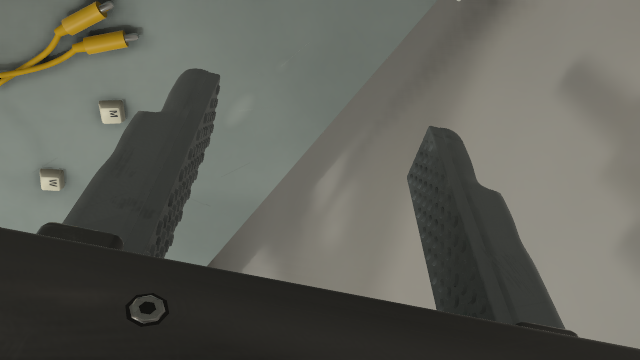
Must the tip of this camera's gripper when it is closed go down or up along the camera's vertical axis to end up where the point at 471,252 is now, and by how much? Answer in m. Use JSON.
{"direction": "down", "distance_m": 0.031}

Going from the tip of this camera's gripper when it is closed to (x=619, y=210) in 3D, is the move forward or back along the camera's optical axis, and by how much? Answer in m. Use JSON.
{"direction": "forward", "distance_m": 0.114}

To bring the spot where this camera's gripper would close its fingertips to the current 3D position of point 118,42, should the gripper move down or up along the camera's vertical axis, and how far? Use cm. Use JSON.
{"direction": "up", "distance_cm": 8.3}

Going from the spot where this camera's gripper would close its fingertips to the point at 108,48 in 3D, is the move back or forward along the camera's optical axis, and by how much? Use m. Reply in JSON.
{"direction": "forward", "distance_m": 0.212}

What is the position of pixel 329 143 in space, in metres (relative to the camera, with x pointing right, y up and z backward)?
(0.010, 0.039, -0.545)

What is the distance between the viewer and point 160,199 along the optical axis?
9.4 cm

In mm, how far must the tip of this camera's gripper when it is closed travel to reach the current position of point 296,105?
288

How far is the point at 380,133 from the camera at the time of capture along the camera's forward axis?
47.4 cm

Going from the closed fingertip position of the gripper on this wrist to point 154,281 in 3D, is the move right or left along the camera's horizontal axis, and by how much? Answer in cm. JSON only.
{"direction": "left", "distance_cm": 2.0}

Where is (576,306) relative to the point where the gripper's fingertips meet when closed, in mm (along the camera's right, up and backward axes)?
(134, -82, -112)

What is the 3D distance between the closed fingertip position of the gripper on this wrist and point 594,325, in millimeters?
193

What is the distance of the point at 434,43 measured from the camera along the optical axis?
1.513 feet

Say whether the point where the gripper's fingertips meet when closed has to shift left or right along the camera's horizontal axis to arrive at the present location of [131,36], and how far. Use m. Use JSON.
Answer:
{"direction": "left", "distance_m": 0.136}

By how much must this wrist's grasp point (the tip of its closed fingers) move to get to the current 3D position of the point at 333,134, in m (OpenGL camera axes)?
(0.015, 0.034, -0.393)

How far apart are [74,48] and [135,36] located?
0.142ft

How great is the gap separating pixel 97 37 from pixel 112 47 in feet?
0.038

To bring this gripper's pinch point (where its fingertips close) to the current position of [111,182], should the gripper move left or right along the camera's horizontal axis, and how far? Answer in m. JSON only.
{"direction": "left", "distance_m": 0.038}

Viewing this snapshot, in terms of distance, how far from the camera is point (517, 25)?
0.383 m

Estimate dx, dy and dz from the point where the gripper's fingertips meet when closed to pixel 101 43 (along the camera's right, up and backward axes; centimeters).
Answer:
(-15.6, 8.2, -20.9)
